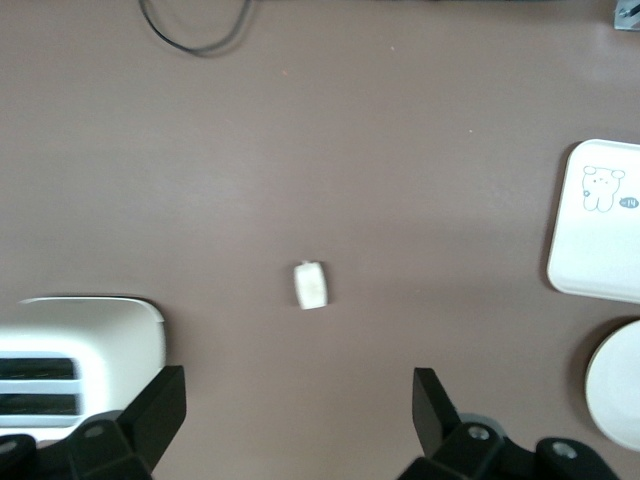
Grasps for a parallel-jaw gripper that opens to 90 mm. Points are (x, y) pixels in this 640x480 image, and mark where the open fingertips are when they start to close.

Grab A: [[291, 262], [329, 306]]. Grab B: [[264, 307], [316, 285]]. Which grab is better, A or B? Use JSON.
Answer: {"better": "A", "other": "finger_hits_object"}

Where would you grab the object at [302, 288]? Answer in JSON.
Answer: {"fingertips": [[292, 290], [330, 278]]}

